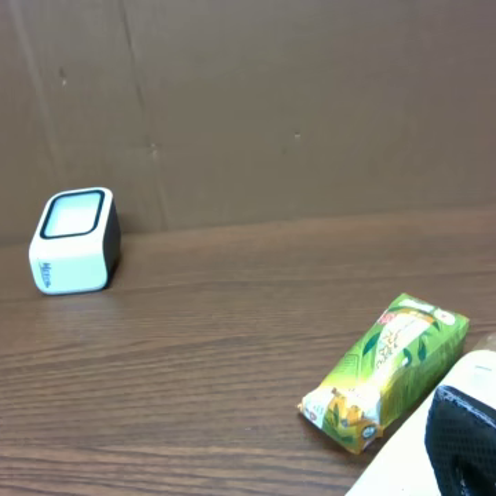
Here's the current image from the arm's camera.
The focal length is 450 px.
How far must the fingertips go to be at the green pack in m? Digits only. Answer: 0.229
